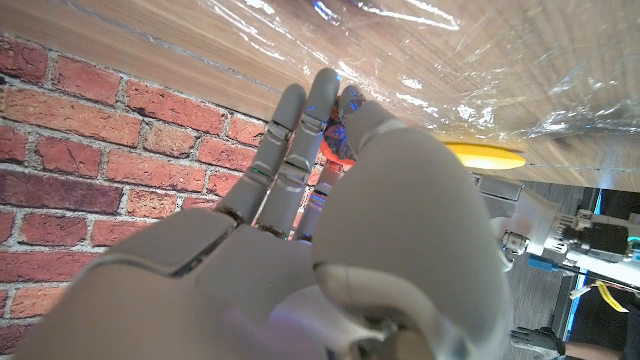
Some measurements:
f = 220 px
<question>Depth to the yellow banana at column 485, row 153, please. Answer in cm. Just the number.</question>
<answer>39.0</answer>
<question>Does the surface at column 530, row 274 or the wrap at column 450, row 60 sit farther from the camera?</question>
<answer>surface at column 530, row 274</answer>
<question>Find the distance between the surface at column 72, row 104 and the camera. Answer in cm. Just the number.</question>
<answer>41.7</answer>
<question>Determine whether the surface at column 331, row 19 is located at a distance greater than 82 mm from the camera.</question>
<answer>Yes.</answer>
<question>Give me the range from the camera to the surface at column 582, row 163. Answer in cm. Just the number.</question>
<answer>36.4</answer>
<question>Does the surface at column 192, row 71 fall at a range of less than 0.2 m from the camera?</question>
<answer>No.</answer>
